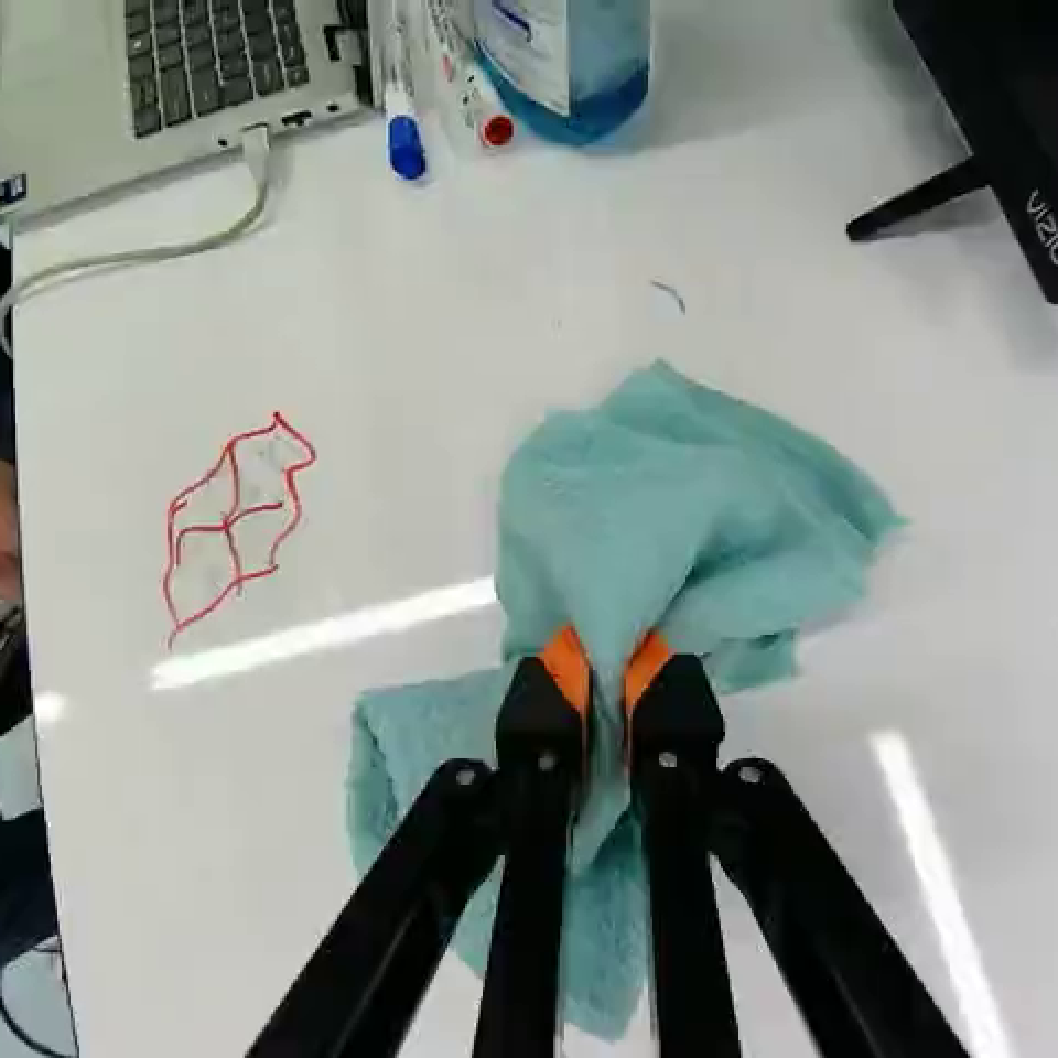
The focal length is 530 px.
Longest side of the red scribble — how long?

Roughly 4.0 inches.

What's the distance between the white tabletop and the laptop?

Roughly 16.5 inches.

